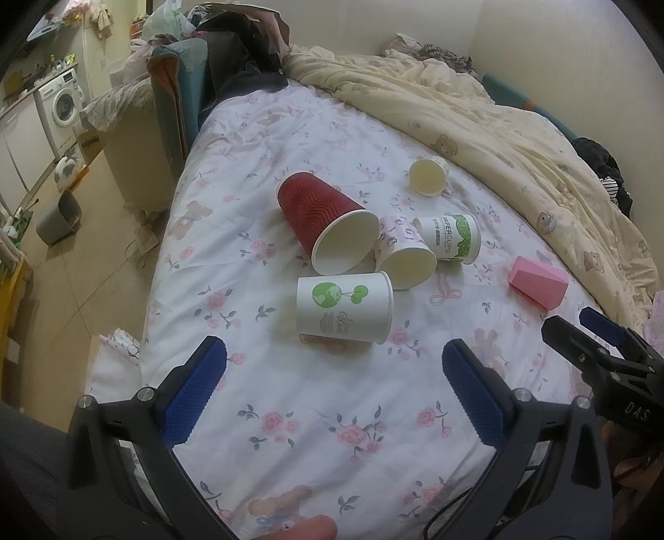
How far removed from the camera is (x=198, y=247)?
10.28 inches

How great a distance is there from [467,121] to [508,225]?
34.0 centimetres

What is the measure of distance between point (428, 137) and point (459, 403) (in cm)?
55.0

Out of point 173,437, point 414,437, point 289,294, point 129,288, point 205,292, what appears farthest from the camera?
point 129,288

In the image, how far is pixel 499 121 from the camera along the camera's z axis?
2.232 feet

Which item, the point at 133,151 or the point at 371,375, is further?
the point at 133,151

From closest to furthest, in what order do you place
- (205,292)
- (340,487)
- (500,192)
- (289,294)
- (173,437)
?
(173,437) < (340,487) < (205,292) < (289,294) < (500,192)

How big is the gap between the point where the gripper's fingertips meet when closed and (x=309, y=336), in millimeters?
123

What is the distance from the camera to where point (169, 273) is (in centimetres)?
23.7

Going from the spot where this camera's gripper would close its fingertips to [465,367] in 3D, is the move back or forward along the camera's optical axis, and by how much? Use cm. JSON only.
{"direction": "back", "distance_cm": 4.8}

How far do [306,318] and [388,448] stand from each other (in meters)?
0.145

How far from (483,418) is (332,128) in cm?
57.6

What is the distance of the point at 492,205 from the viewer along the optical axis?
1.429 feet

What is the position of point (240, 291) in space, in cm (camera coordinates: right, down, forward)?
(-9.9, 2.6, 25.9)

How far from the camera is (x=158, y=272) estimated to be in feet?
0.796

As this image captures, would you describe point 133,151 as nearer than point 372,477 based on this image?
No

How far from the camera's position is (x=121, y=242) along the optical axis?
2.645 feet

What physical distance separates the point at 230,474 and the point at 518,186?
647 millimetres

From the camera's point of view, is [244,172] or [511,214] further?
[511,214]

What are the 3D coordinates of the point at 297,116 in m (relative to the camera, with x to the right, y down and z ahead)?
(-0.084, -0.347, 0.512)

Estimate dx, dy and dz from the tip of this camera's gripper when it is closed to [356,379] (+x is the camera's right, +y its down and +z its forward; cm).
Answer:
(2.2, 7.3, 9.8)

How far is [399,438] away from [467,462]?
3.19 inches

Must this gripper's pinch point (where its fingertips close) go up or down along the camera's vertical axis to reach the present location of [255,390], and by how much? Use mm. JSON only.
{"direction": "down", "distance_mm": 72}

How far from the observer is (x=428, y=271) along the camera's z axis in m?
0.281

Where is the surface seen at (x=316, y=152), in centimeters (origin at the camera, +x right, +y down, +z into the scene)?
(-3.3, -21.1, 43.9)

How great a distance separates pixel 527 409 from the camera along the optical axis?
5.1 cm

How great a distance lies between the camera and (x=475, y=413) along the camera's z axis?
69 millimetres
